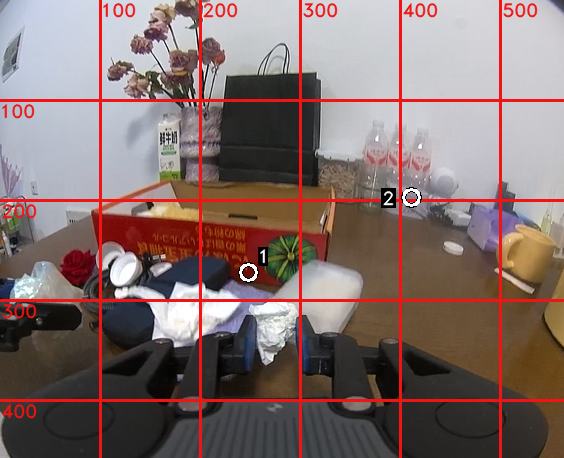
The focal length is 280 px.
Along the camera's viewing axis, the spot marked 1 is 31.2 cm out.
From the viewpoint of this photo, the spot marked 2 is 61.5 cm away.
